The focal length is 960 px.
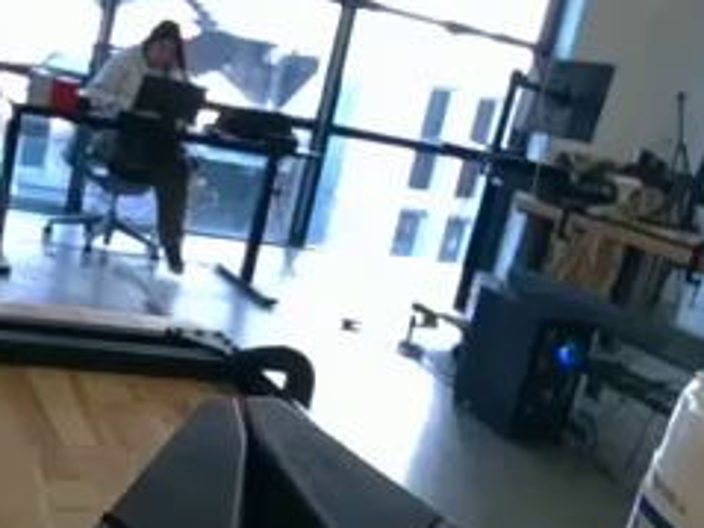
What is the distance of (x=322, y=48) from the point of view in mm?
4957

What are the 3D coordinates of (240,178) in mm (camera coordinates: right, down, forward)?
(-565, -424, 4737)

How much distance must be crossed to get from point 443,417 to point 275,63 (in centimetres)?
219.0

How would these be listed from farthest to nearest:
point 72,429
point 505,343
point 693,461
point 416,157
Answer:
point 416,157
point 505,343
point 72,429
point 693,461

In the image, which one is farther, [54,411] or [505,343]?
[505,343]

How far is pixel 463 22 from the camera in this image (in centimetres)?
520.8

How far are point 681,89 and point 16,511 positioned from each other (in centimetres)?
518.4

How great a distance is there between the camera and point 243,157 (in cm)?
470.8

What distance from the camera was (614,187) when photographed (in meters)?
3.907

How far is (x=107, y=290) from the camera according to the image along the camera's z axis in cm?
382.1

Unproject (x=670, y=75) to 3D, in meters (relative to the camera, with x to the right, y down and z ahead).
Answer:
(1.566, -0.952, 5.233)

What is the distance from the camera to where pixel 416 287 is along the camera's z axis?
486.0 cm

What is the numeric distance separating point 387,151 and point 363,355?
1.498 metres

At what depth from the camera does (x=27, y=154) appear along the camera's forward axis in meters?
4.159

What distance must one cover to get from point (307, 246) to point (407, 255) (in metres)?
0.567

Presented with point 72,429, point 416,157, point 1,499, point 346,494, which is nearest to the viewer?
point 346,494

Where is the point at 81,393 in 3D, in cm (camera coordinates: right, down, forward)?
(-20.8, 9.9, 71.0)

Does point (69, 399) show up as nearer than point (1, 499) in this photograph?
No

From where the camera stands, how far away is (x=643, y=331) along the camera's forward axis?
3.487 meters

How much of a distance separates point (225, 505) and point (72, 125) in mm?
4222

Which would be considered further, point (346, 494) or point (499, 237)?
point (499, 237)

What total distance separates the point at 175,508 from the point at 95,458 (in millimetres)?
566

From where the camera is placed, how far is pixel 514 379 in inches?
138.07
